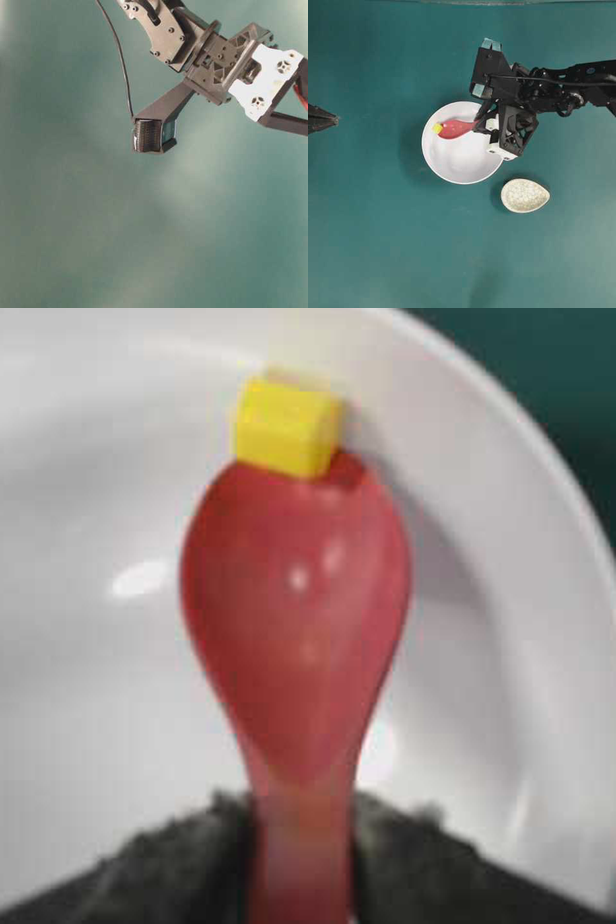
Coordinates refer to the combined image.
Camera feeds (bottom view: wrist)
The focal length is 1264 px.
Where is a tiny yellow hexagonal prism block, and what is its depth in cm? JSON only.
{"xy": [289, 425], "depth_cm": 19.2}
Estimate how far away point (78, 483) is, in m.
0.230
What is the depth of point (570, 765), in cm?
19.9
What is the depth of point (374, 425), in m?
0.209
